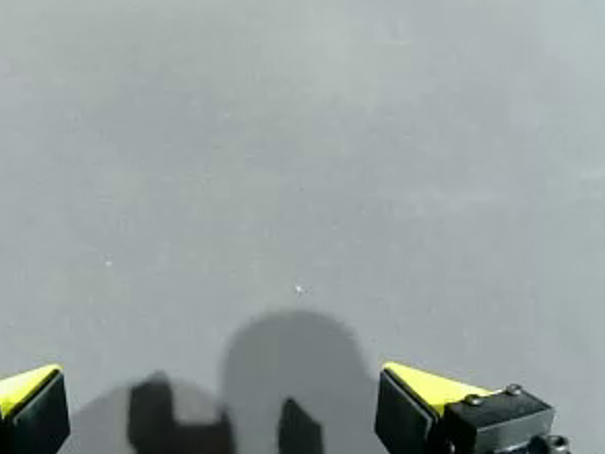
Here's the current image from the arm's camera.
(1) Out of the surface at (x=149, y=85) and the surface at (x=376, y=370), which one is the farther away?
Solution: surface at (x=149, y=85)
(2) Out of the surface at (x=157, y=29) and the surface at (x=91, y=283), which one is the farther away?
Solution: surface at (x=157, y=29)
(3) What's the depth to the surface at (x=370, y=349) (cm)? Number only.
Solution: 21.8
(4) Need depth of the surface at (x=465, y=370) from the camera. [cm] Number only.
Solution: 22.2
(5) Let me check the distance from the surface at (x=149, y=85) to the surface at (x=370, y=349). [cm] Number only.
Solution: 20.5
